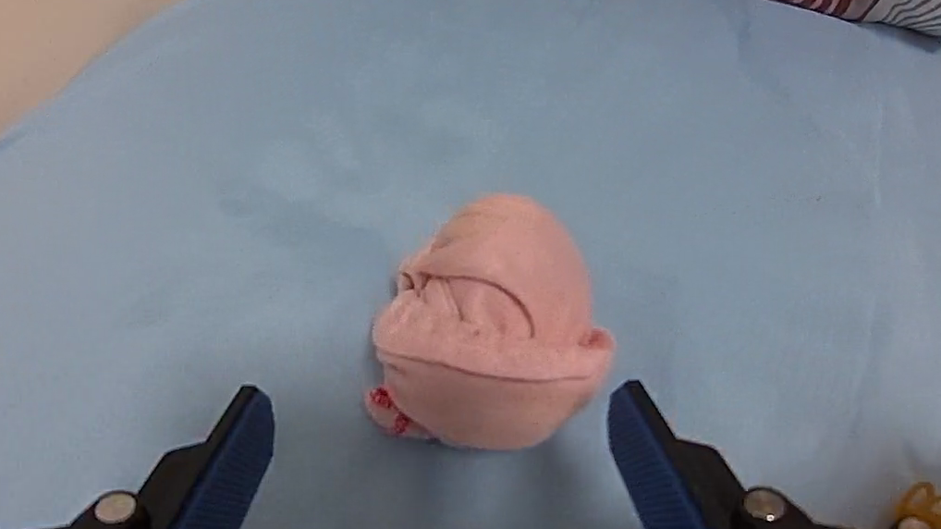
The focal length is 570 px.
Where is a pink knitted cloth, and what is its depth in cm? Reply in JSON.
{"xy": [491, 350], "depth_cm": 13.2}
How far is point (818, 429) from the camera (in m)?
0.144
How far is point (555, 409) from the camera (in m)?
0.134
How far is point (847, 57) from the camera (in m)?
0.262
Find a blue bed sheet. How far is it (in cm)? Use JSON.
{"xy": [850, 246], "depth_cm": 18.4}
